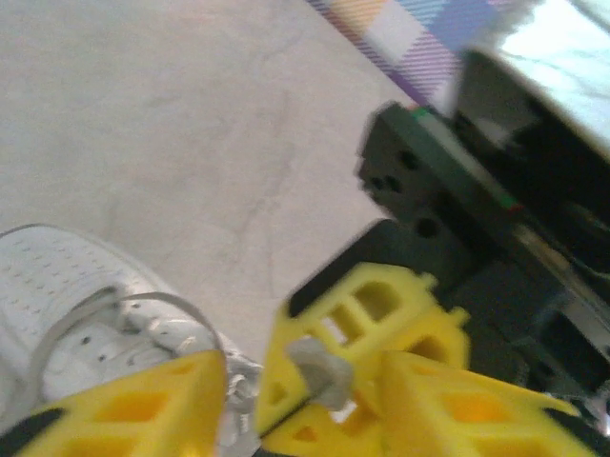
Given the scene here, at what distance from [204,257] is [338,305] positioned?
0.808ft

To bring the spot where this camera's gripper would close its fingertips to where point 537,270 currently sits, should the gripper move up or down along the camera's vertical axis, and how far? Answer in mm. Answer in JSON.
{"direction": "up", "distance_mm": 25}

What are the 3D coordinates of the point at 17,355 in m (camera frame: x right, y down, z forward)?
(-0.154, 0.069, 0.202)

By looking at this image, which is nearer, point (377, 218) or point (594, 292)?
point (594, 292)

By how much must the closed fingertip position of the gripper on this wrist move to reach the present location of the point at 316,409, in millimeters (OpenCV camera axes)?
(4, 13, 6)

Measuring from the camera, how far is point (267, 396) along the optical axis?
0.10 metres

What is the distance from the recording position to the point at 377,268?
0.327ft

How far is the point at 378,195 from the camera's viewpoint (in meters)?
0.14

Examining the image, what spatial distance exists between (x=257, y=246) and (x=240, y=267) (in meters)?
0.03

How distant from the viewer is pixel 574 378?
0.349 feet

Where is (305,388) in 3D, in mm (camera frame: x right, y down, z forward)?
(2, 42, 99)

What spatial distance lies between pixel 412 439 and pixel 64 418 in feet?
0.20

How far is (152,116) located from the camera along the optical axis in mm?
377

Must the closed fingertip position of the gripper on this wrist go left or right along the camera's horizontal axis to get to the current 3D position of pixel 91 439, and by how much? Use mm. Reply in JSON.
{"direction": "left", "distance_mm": 33}

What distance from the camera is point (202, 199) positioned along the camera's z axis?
35.6cm

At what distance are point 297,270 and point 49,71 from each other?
29.9 centimetres

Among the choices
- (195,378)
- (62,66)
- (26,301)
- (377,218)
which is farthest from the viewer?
(377,218)

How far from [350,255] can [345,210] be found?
1.118 feet

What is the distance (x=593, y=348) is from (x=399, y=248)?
67 mm

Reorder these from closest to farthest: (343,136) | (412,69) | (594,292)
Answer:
(594,292)
(343,136)
(412,69)

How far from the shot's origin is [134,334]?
0.20 m

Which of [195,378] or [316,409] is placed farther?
[316,409]

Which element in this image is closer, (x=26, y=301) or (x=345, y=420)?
(x=345, y=420)

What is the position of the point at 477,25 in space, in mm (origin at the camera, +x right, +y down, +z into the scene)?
(295, -338, 611)

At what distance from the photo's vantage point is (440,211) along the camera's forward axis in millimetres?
107

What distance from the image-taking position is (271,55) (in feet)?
1.72

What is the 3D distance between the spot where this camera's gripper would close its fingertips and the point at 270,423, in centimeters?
2.1
